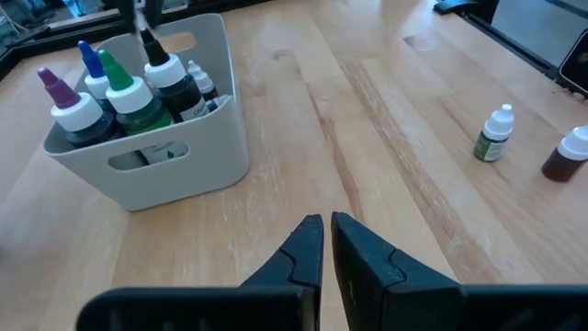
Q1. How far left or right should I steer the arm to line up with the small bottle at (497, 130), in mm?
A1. That's 138 mm right.

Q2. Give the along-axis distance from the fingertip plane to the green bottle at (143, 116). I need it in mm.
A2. That'd be 118 mm.

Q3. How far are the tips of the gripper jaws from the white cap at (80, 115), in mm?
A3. 192 mm, roughly.

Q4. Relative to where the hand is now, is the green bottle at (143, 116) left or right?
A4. For the green bottle at (143, 116), it's left.

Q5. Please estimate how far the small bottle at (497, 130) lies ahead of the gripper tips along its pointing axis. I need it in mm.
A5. The small bottle at (497, 130): 119 mm.

